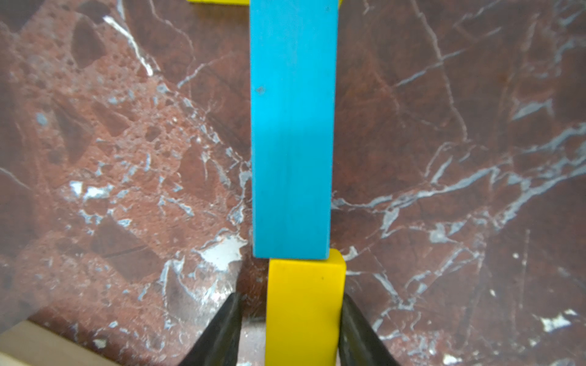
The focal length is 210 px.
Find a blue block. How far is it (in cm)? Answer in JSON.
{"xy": [294, 27], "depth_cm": 6.8}
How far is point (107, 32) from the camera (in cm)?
8.4
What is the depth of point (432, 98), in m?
0.085
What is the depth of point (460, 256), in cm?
9.3
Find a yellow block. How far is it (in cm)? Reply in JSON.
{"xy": [306, 284], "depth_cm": 8.0}
